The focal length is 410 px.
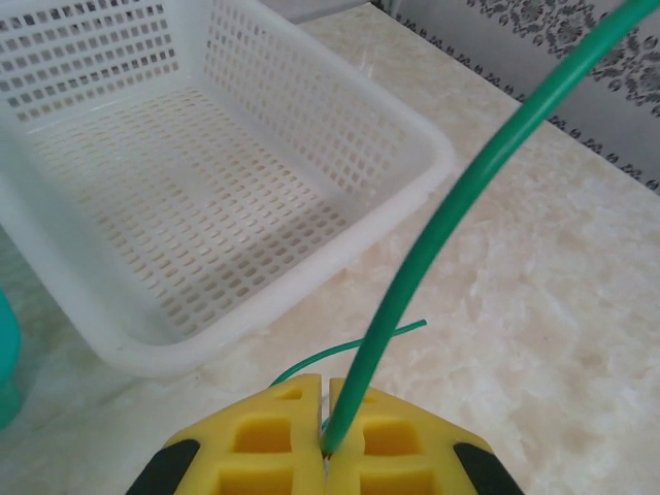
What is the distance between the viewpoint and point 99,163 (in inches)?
14.20

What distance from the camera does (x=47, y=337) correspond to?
276 millimetres

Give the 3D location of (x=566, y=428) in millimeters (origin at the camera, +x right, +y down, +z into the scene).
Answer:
(179, 131, 295)

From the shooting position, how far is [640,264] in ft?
1.321

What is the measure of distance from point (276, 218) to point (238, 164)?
0.240 ft

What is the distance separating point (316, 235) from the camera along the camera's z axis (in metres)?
0.353

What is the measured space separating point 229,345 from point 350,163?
201 millimetres

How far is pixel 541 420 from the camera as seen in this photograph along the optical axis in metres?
0.296

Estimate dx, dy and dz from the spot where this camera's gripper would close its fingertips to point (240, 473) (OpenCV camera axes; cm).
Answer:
(-1.3, -0.1, -3.5)

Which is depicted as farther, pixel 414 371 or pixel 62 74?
pixel 62 74

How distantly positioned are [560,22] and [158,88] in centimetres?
51.5

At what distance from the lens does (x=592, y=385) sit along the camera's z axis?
319 mm

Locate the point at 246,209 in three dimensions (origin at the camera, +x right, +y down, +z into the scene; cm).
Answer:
(-6.7, -3.6, 35.7)

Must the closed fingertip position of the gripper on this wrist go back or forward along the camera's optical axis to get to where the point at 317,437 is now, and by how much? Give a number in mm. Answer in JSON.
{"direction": "back", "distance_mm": 28}

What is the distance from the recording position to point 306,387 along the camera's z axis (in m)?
0.085

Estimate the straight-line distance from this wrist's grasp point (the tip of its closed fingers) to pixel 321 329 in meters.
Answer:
0.219

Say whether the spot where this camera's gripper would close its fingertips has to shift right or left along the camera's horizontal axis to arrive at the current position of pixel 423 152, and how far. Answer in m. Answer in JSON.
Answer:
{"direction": "right", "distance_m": 0.071}

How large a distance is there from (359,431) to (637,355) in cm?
38.2

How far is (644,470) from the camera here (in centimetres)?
28.6

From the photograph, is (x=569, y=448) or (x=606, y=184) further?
(x=606, y=184)

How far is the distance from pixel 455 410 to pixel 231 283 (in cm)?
19.1

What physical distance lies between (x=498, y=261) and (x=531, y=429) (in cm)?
14.8

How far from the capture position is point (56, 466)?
236 millimetres

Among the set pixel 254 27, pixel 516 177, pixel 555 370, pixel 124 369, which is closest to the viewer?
pixel 124 369

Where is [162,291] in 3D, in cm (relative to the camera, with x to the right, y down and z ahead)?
(-12.1, 3.0, 30.4)

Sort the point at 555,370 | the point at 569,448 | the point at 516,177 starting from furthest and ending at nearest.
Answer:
the point at 516,177, the point at 555,370, the point at 569,448
